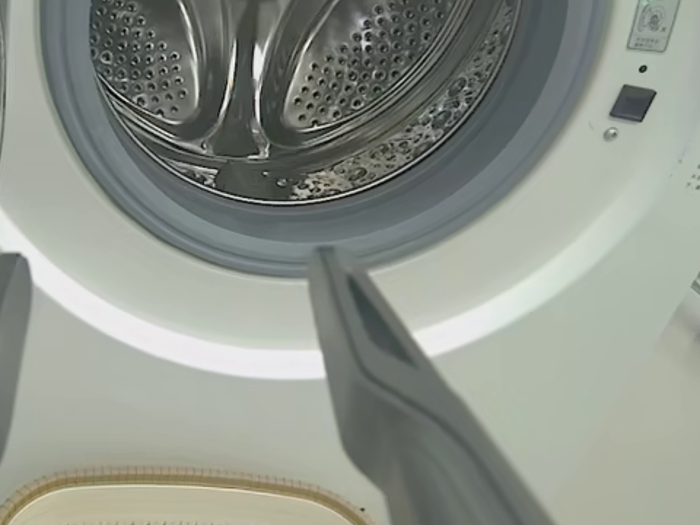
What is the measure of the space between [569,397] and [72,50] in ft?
1.281

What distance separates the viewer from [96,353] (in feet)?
1.518

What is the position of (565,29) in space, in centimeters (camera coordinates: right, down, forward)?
(11.7, -12.8, 41.5)

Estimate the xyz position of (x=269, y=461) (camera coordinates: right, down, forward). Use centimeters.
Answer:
(-5.7, 13.9, 53.1)

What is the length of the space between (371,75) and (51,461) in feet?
1.485

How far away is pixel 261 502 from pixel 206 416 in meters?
0.069

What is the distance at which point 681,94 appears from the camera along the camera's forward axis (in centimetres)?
44.0

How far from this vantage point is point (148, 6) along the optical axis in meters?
0.634

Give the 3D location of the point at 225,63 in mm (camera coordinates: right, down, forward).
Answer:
(-114, -191, 674)

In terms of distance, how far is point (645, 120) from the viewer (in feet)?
1.471

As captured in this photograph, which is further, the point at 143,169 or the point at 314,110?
the point at 314,110

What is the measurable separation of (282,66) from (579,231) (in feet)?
1.079

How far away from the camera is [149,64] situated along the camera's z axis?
66.5 centimetres

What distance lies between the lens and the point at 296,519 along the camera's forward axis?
1.746 ft

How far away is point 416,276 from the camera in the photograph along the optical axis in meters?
0.498

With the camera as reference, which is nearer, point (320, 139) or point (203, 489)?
point (203, 489)

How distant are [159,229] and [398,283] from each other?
161 millimetres

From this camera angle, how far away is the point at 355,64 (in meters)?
0.701

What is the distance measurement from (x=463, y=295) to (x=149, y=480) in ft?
0.785

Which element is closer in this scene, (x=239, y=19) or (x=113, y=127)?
(x=113, y=127)

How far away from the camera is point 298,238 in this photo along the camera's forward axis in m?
0.470
